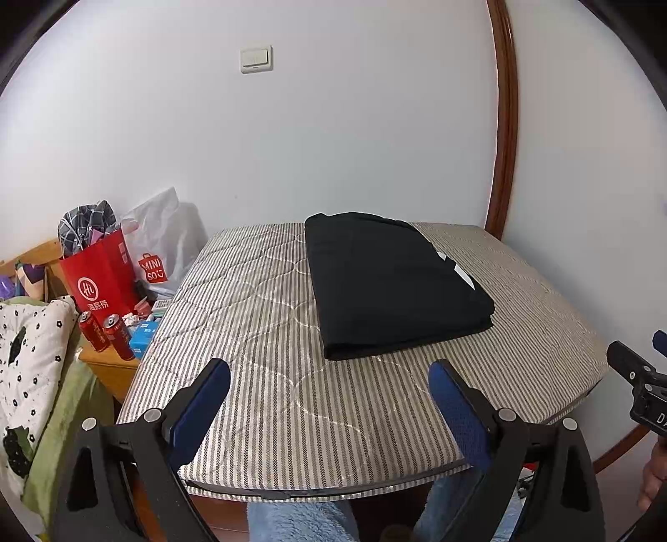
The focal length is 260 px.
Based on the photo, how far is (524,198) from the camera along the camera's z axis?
62.7 centimetres

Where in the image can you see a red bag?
(99,274)

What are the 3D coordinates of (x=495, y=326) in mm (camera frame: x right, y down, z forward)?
(288, 65, 381)

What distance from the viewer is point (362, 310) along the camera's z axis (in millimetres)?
338

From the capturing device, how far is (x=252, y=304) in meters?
0.432

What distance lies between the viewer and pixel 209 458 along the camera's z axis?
0.692 feet

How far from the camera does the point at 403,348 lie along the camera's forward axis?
0.334 m

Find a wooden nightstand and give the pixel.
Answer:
(107, 367)

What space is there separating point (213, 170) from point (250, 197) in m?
0.144

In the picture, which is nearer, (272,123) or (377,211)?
(272,123)

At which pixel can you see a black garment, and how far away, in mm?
(392,287), 374 mm

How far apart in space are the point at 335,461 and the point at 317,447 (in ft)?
0.083

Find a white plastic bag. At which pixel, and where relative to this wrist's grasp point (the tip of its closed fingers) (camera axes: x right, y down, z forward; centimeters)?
(166,237), offset (-47.0, -18.4, 48.2)

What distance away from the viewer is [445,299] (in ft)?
1.148

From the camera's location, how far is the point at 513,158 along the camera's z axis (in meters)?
0.617

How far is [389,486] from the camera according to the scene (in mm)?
207

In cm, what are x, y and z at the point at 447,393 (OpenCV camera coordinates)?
(4.8, 4.3, 9.3)

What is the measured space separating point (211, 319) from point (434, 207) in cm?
73.2

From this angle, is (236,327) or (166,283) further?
(166,283)

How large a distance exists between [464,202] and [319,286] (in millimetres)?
678
